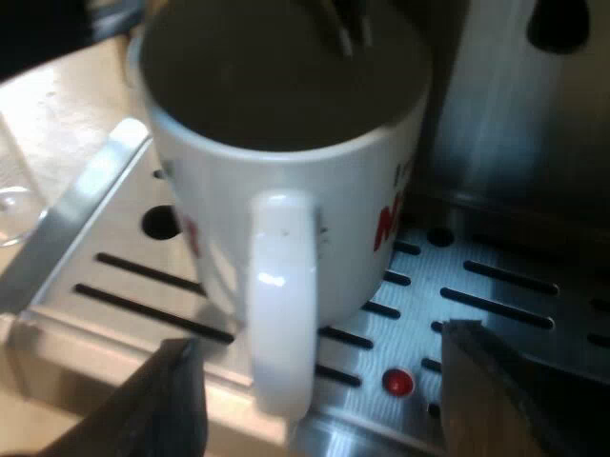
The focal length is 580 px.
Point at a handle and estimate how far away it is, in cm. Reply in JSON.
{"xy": [282, 283], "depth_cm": 13.4}
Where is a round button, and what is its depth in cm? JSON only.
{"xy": [398, 385], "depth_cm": 20.5}
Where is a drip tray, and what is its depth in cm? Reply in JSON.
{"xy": [121, 292], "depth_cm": 22.3}
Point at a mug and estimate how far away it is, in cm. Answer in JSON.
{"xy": [289, 230], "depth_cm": 14.0}
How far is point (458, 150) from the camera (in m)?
0.228
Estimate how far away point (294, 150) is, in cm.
14.0
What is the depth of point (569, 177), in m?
0.222
